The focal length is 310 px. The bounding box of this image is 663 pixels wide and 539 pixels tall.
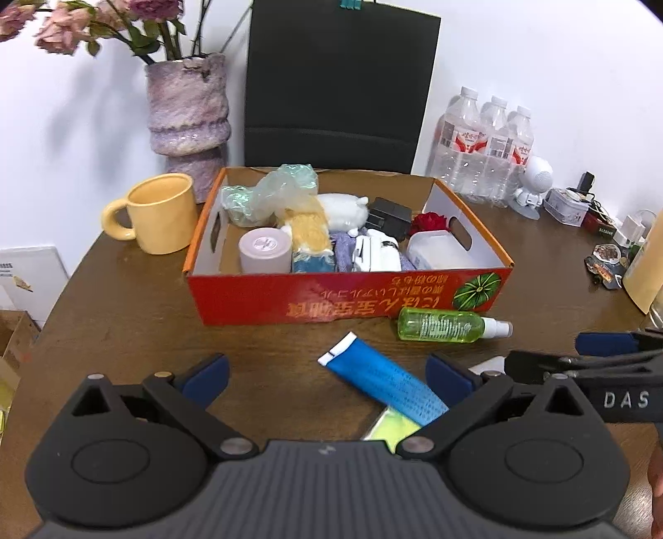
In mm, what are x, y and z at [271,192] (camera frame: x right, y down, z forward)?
(-63, -95, 327)

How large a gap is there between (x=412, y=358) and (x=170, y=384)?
0.24 metres

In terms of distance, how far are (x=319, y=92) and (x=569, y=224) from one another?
65.3cm

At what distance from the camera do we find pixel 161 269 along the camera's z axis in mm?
341

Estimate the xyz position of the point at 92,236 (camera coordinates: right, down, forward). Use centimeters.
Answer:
(-56.9, -10.4, 58.4)

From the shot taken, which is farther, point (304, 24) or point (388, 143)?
point (388, 143)

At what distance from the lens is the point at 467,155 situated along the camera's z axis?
19.43 inches

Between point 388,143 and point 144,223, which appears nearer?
point 144,223

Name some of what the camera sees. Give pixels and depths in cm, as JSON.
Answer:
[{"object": "yellow mug", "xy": [159, 213], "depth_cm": 32.4}, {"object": "yellow-green packet", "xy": [391, 429], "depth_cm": 20.7}, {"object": "purple vase", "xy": [188, 120], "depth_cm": 35.5}, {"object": "green spray bottle", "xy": [441, 326], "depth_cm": 28.0}, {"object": "orange-red cardboard box", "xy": [264, 301], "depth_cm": 26.8}, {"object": "blue tube", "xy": [383, 379], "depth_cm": 24.3}]

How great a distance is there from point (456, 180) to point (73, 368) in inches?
25.87

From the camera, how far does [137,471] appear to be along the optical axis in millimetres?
44

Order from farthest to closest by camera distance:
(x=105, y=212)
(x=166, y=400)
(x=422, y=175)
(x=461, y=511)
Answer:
(x=422, y=175), (x=105, y=212), (x=166, y=400), (x=461, y=511)

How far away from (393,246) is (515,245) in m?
0.27

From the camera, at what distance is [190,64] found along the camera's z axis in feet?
1.00

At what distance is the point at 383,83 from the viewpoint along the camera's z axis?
352 millimetres

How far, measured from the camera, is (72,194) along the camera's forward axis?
1.650 ft

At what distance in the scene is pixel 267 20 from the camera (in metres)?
0.29

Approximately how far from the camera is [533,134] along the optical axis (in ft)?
1.67
